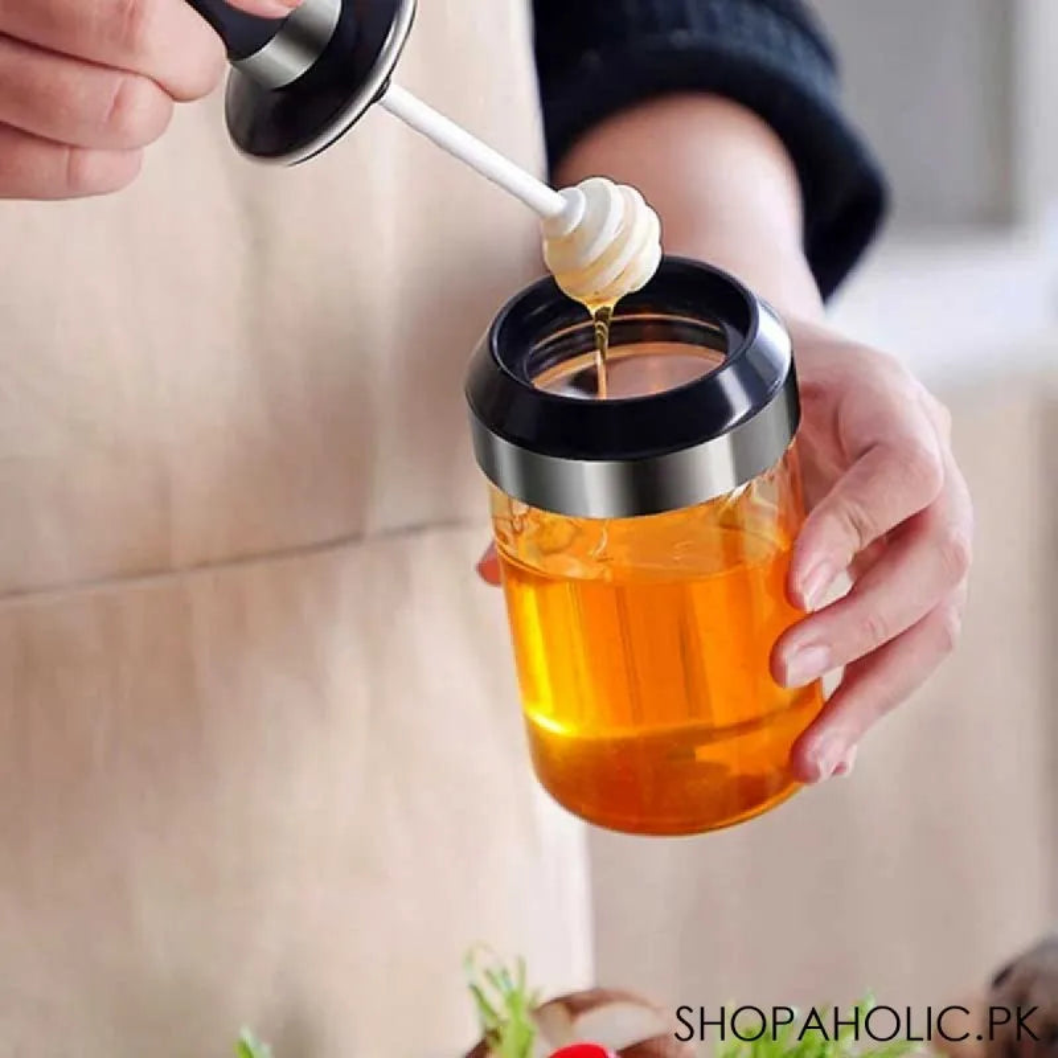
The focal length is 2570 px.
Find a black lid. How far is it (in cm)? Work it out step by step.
Position in the image: (640, 425)
Opposite edges: (474, 425), (794, 374)
Size in pixels = sqrt((794 - 474)**2 + (425 - 374)**2) = 324 px
True size ~ 7.8 cm
Distance = focal length * true size / size in pixels = 2570 * 7.8 / 324 = 61.9 cm
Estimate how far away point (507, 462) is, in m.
0.63
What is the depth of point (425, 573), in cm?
77.2
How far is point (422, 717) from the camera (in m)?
0.78
